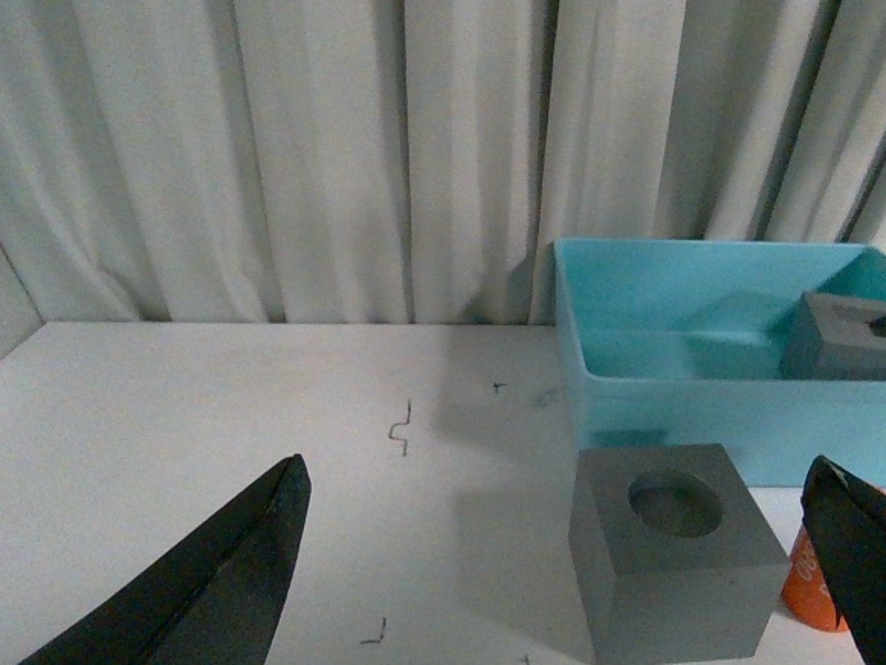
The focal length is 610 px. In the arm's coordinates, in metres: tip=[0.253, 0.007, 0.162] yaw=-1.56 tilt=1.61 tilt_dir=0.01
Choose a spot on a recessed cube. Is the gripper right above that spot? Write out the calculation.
Recessed cube: pixel (672, 572)
Going straight down, the gripper lands: below the image
Offset right in the image ≈ 0.086 m
Offset up in the image ≈ 0.124 m
Image right, in the arm's axes = (cos(yaw), sin(yaw)) = (cos(-1.56), sin(-1.56)) = (0.011, -1.000)
Image up, in the arm's axes = (-sin(yaw), cos(yaw)) = (1.000, 0.011)
Move = offset right · image right + offset up · image up = 0.086 · (0.011, -1.000) + 0.124 · (1.000, 0.011) = (0.125, -0.085) m
Goal = tip + move = (0.253, 0.007) + (0.125, -0.085) = (0.378, -0.078) m
Length of the move = √(0.125² + (-0.085)²) = 0.151 m
Lined up (within 0.02 m)? 0.151 ≥ 0.02, so no
